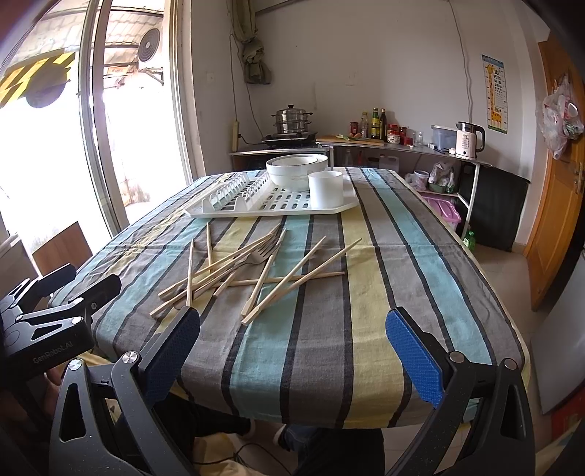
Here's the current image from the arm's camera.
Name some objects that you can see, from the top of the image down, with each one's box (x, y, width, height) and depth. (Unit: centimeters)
1. white electric kettle: [456, 122, 29, 37], 93.8 cm
2. white bowl: [267, 154, 61, 37], 48.6 cm
3. white cup: [308, 171, 36, 38], 40.5 cm
4. white plastic dish rack: [184, 172, 174, 45], 48.8 cm
5. pink plastic storage box: [421, 193, 40, 37], 129.3 cm
6. wooden chopstick: [241, 228, 45, 89], 23.2 cm
7. green plastic bottle: [463, 230, 13, 22], 119.2 cm
8. metal fork: [150, 233, 128, 86], 31.3 cm
9. wooden chopstick: [150, 241, 114, 76], 28.0 cm

